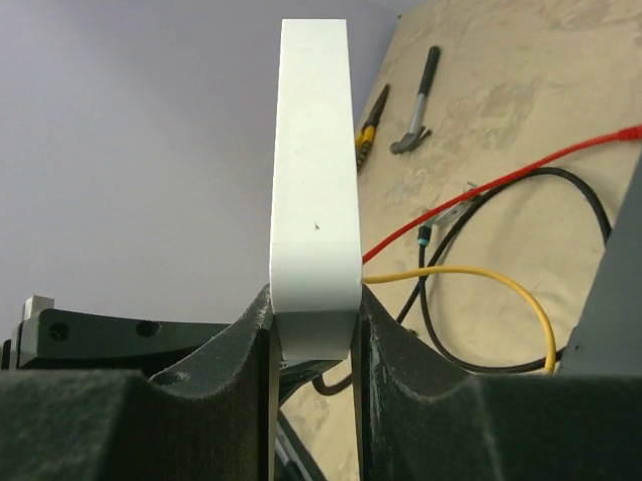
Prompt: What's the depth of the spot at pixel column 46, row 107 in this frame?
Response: 64.5 cm.

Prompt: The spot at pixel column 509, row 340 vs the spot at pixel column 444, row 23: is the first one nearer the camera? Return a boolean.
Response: True

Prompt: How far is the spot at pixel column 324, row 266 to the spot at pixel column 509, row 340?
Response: 29.9 cm.

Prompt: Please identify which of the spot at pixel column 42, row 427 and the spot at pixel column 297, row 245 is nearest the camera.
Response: The spot at pixel column 42, row 427.

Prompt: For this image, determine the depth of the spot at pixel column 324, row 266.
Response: 11.3 cm.

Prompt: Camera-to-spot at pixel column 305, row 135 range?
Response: 13.0 cm.

